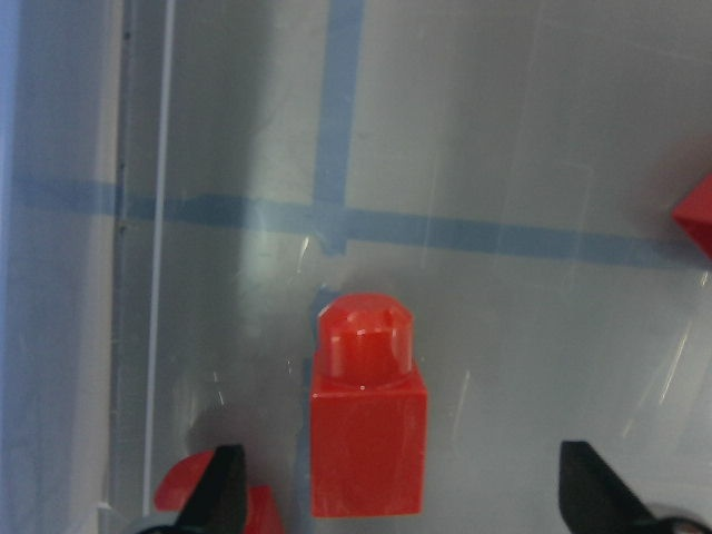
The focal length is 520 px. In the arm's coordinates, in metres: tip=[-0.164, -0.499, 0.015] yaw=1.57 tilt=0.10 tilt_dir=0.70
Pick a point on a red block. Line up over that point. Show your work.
Red block: pixel (367, 446)
Going straight down, the gripper lands at: (399, 454)
Offset right in the image ≈ -0.012 m
Offset up in the image ≈ 0.016 m
Image right, in the arm's axes = (cos(yaw), sin(yaw)) = (cos(1.57), sin(1.57)) = (0.001, 1.000)
Image up, in the arm's axes = (-sin(yaw), cos(yaw)) = (-1.000, 0.001)
Move = offset right × image right + offset up × image up = -0.012 × (0.001, 1.000) + 0.016 × (-1.000, 0.001) = (-0.016, -0.012) m
Target = tip + move = (-0.164, -0.499) + (-0.016, -0.012) = (-0.180, -0.511) m
Length of the move = √((-0.016)² + (-0.012)²) = 0.02000 m
Already lined up (within 0.02 m)? 0.02000 ≥ 0.02, so no
